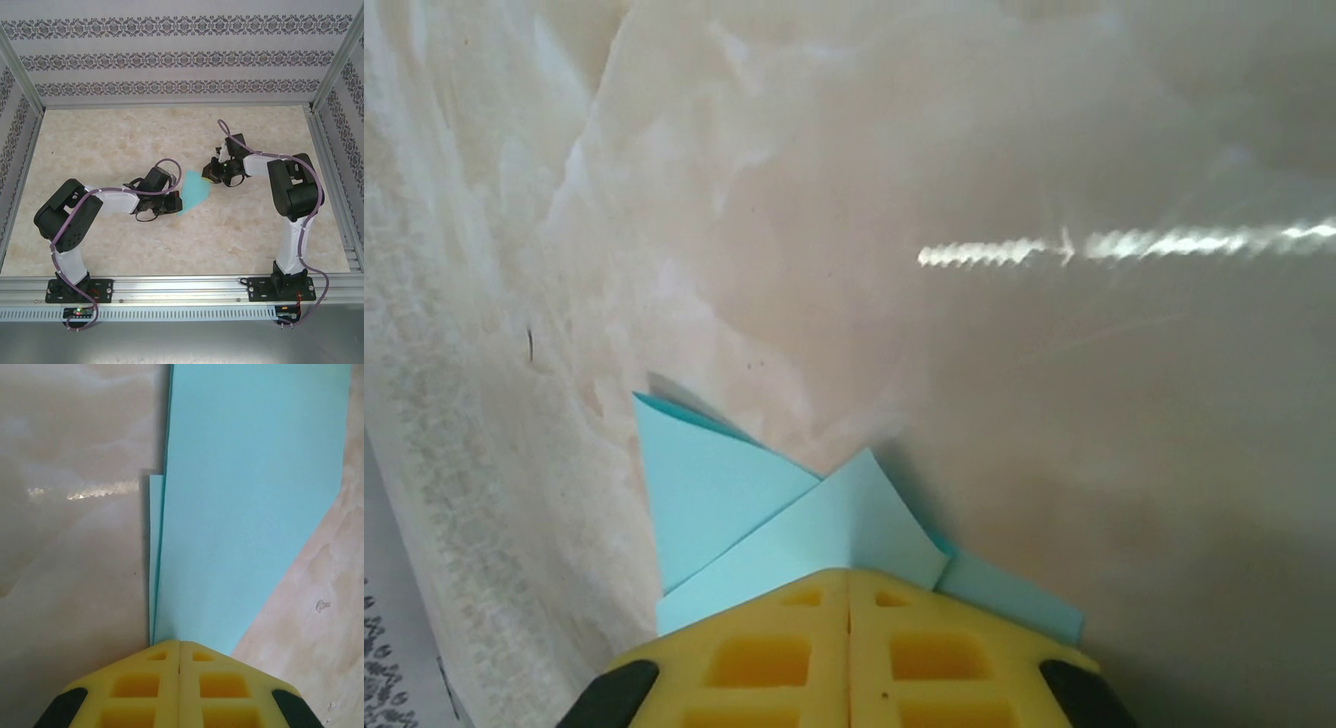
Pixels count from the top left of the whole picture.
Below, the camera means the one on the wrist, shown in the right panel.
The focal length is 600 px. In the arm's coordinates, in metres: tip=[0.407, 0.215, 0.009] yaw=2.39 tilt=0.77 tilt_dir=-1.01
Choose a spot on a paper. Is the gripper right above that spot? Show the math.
Paper: at (751, 492)
Spot straight below the gripper: (860, 591)
Error right in the picture ≈ -0.025 m
Error up in the picture ≈ 0.009 m
Picture right, in the arm's axes = (cos(yaw), sin(yaw)) = (cos(2.39), sin(2.39)) = (-0.731, 0.683)
Picture up, in the arm's axes = (-sin(yaw), cos(yaw)) = (-0.683, -0.731)
Move = error right · picture right + error up · picture up = -0.025 · (-0.731, 0.683) + 0.009 · (-0.683, -0.731) = (0.012, -0.024) m
Target = tip + move = (0.407, 0.215) + (0.012, -0.024) = (0.419, 0.191) m
Length of the move = √(0.012² + (-0.024)²) = 0.027 m
Lined up (within 0.02 m)? 0.027 ≥ 0.02, so no
